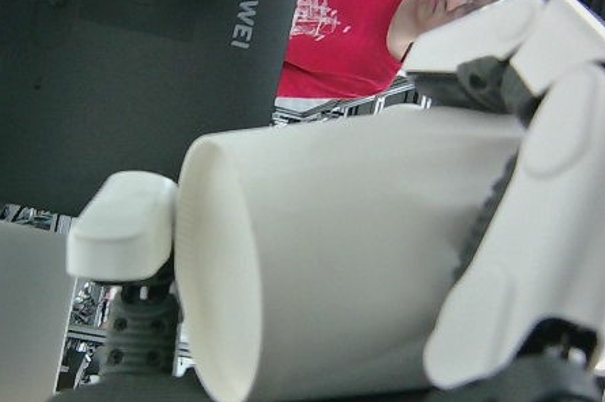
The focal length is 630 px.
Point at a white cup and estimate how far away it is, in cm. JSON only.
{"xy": [321, 232], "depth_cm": 11.1}
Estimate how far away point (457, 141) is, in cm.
11.9
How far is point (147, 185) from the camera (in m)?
0.158
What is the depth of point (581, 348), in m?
0.095
